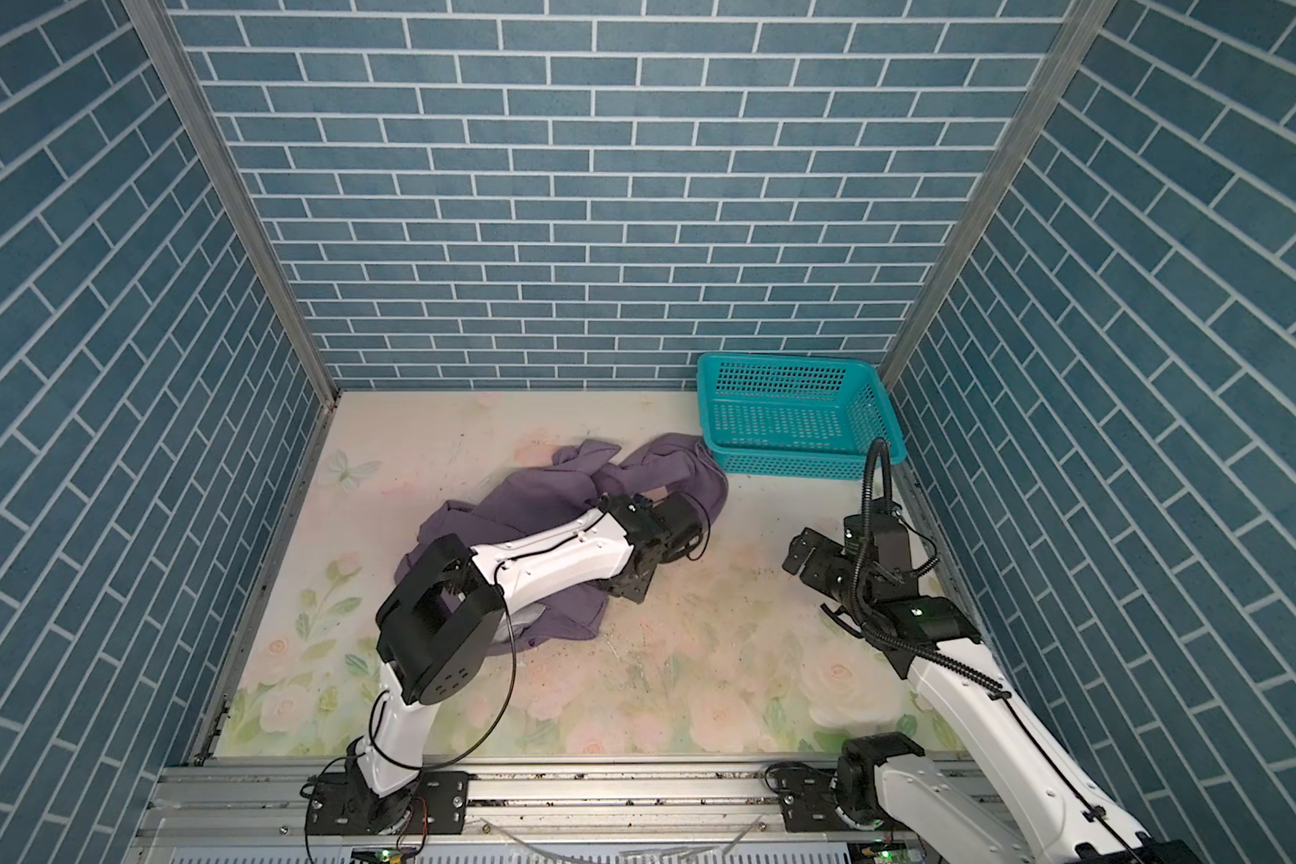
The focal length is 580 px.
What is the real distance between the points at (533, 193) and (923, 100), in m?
0.587
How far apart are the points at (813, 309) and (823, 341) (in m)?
0.093
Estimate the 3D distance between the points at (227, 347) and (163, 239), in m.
0.183
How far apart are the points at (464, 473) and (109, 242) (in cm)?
61.2
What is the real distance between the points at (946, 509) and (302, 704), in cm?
112.5
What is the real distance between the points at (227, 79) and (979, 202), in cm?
115.0
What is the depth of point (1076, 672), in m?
0.780
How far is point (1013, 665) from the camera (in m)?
0.898
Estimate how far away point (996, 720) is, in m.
0.484
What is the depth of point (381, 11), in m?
0.746
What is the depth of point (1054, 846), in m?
0.420
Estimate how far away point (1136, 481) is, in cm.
69.2
